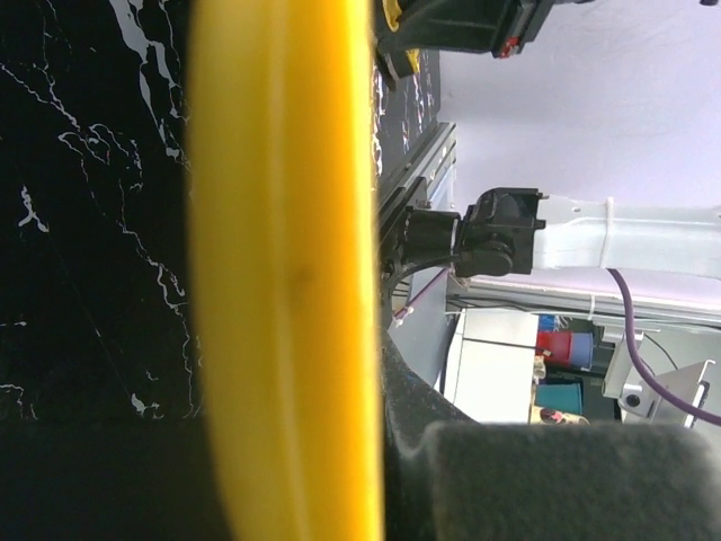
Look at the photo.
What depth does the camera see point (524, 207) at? Roughly 48.1 cm.
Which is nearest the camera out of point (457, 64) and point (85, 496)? Point (85, 496).
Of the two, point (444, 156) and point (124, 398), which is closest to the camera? Point (124, 398).
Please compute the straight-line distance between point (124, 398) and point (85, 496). Roughly 19.3 cm.
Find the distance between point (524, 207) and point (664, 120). Roughly 33.3 cm.
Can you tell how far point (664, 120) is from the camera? Roughly 65.0 cm.
